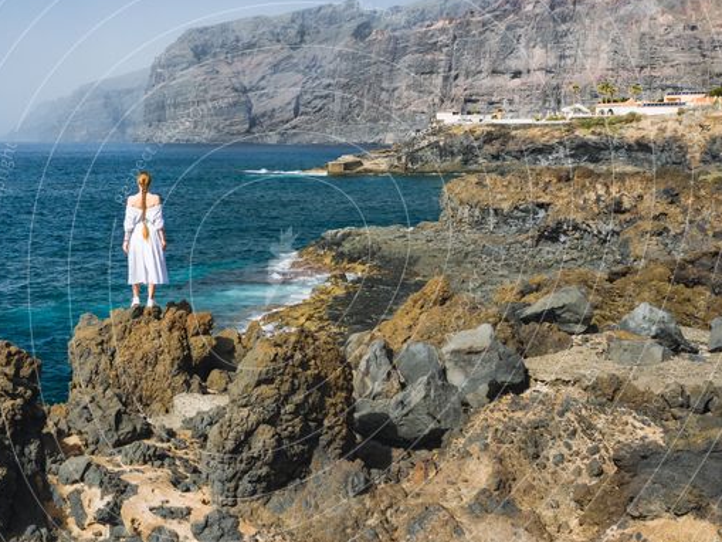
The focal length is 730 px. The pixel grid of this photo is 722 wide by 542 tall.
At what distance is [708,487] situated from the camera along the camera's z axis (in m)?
11.0

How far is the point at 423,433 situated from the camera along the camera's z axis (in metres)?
13.2

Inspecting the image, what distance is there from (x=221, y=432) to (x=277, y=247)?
40.9m

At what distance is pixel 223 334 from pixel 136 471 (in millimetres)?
7565

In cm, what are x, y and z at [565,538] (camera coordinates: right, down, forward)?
(306, 405, 1122)

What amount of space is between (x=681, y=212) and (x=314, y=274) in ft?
66.0

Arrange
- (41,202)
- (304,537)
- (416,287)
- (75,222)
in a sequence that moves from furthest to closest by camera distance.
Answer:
(41,202) → (75,222) → (416,287) → (304,537)

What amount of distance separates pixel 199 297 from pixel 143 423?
23.8 m

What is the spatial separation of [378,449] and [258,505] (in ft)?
8.62

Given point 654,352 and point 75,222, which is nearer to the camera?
point 654,352

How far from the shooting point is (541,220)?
155 ft

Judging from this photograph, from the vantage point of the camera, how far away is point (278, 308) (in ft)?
110

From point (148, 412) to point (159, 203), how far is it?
448cm

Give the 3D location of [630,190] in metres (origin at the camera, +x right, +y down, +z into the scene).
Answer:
(15.75, -4.67, 45.31)

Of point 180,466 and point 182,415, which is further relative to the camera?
point 182,415

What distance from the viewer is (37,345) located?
2801 cm

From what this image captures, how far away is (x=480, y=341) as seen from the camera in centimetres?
1635

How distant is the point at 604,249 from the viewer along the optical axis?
41.6m

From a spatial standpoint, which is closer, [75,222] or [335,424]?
[335,424]

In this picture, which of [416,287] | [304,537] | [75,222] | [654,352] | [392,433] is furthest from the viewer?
[75,222]

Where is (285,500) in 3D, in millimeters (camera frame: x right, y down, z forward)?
(-1163, 3551, 11069)

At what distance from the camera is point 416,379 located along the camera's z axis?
1525 centimetres

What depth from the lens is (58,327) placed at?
3110 centimetres
